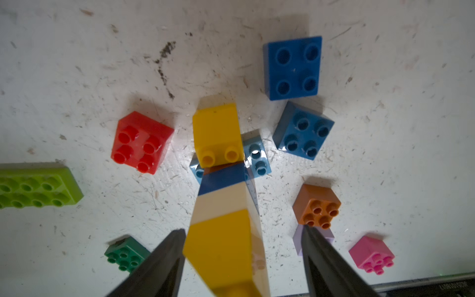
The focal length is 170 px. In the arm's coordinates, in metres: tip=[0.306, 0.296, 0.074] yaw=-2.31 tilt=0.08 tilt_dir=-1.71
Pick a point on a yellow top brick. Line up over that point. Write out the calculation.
Yellow top brick: pixel (220, 246)
Going straight down, the gripper lands at: (237, 171)
Error right in the image ≈ -0.011 m
Error up in the image ≈ 0.020 m, ignoring height (the point only appears below the landing spot because of the viewpoint)
Image right, in the arm's axes = (cos(yaw), sin(yaw)) = (cos(-2.31), sin(-2.31)) = (-0.674, -0.739)
Image up, in the arm's axes = (-sin(yaw), cos(yaw)) = (0.739, -0.674)
Move = error right · image right + error up · image up = -0.011 · (-0.674, -0.739) + 0.020 · (0.739, -0.674) = (0.022, -0.005) m
Target = tip + move = (0.306, 0.296) + (0.022, -0.005) = (0.328, 0.291) m
Length of the move = √(0.022² + (-0.005)²) = 0.023 m
Lined up before moving (within 0.02 m)? 0.023 ≥ 0.02, so no
